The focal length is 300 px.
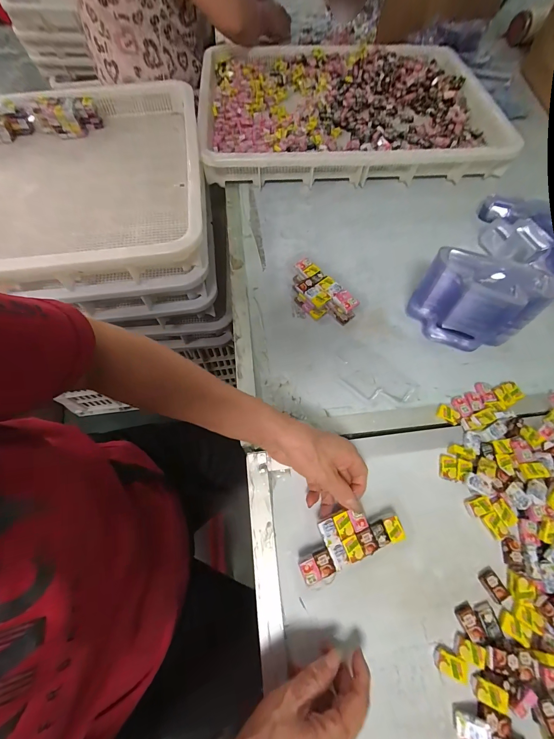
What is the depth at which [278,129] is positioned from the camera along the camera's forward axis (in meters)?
0.634

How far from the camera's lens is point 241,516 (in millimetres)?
1010

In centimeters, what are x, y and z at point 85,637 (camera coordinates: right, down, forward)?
(-12.7, 17.8, 19.9)

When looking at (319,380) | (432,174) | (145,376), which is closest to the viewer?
(145,376)

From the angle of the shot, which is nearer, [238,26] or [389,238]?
[389,238]

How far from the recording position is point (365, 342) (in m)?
0.442

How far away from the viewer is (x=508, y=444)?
0.371m

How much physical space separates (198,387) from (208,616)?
39.4 centimetres

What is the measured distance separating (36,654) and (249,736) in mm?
163

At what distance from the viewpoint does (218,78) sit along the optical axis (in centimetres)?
72.9

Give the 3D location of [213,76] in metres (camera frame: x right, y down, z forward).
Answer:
(-0.153, -0.710, 0.726)

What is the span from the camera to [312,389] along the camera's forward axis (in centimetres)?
41.0

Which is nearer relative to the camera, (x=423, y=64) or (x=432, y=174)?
(x=432, y=174)

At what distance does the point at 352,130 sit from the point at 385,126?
0.075 m

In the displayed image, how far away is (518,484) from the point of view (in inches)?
13.86

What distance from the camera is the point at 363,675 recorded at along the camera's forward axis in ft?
0.859

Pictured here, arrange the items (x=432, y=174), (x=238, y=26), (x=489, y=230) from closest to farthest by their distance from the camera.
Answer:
(x=489, y=230) < (x=432, y=174) < (x=238, y=26)

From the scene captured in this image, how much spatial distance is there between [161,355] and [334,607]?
1.014 feet

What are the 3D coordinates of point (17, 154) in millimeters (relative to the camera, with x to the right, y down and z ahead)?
(-519, -430, 598)

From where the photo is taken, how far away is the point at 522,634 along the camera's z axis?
0.294m

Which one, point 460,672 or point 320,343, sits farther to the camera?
point 320,343

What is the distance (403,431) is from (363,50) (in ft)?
3.242

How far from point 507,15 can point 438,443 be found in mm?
1822
